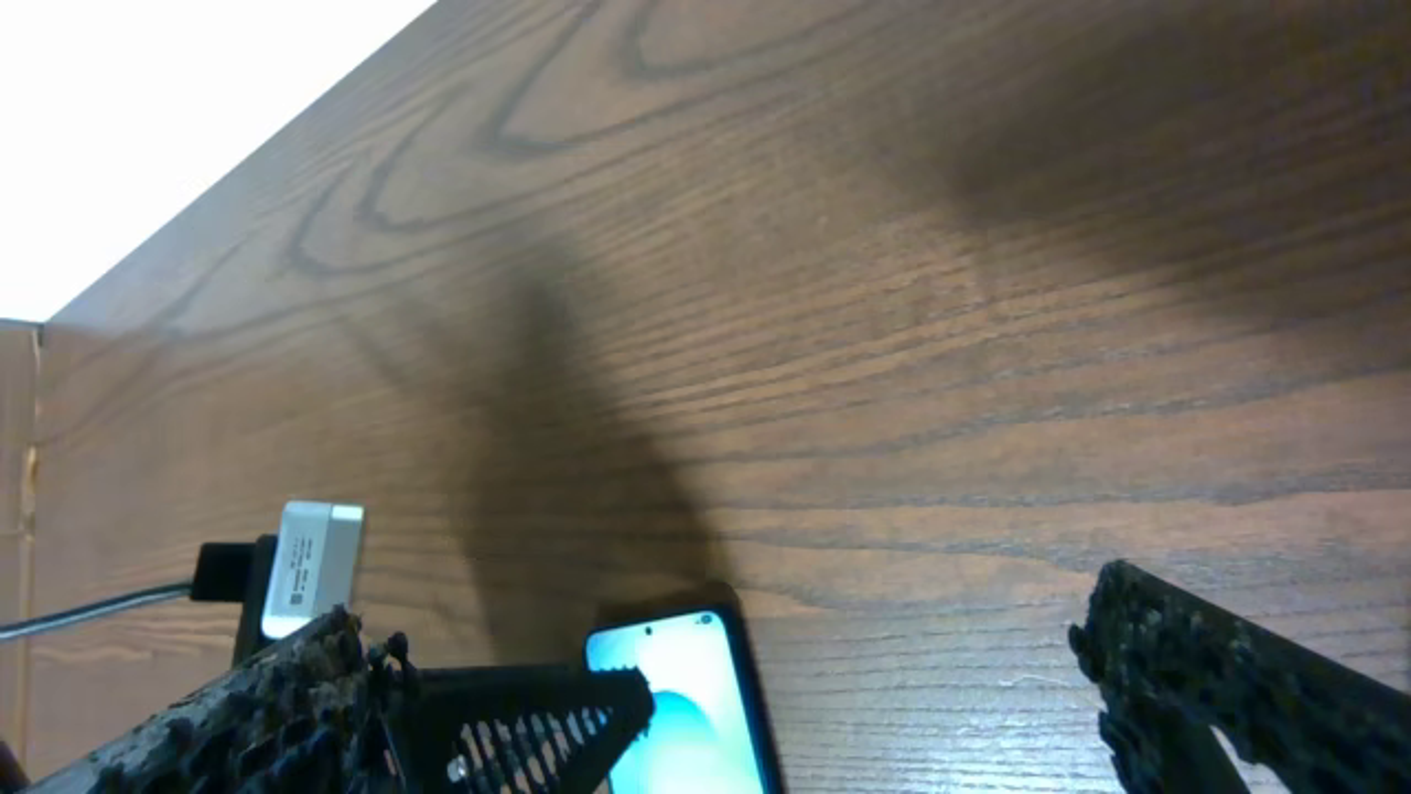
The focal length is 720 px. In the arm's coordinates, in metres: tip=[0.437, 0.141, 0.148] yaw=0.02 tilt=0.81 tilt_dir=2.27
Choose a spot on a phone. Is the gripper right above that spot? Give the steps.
Phone: pixel (702, 750)
Going straight down, the gripper lands at: (975, 576)
Offset right in the image ≈ -0.098 m
Offset up in the image ≈ -0.066 m
Image right, in the arm's axes = (cos(yaw), sin(yaw)) = (cos(0.02), sin(0.02)) = (1.000, 0.020)
Image up, in the arm's axes = (-sin(yaw), cos(yaw)) = (-0.020, 1.000)
Move = offset right × image right + offset up × image up = -0.098 × (1.000, 0.020) + (-0.066) × (-0.020, 1.000) = (-0.097, -0.068) m
Target = tip + move = (0.437, 0.141) + (-0.097, -0.068) = (0.340, 0.073) m
Distance to move = √((-0.097)² + (-0.068)²) = 0.118 m
Lined up (within 0.02 m)? 0.118 ≥ 0.02, so no
